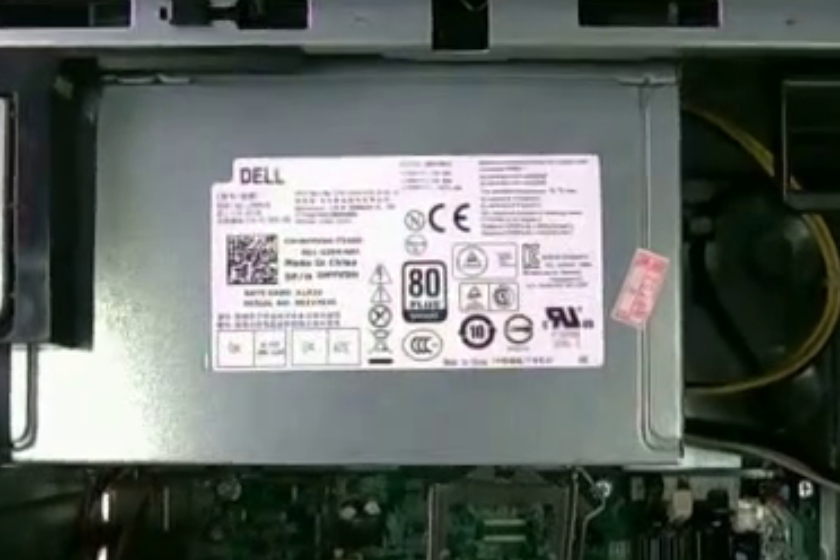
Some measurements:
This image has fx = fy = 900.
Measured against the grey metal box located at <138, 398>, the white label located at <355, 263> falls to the right in the image.
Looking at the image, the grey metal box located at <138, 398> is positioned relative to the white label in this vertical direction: down.
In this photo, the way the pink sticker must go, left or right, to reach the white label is left.
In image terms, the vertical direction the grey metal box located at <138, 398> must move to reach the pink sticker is up.
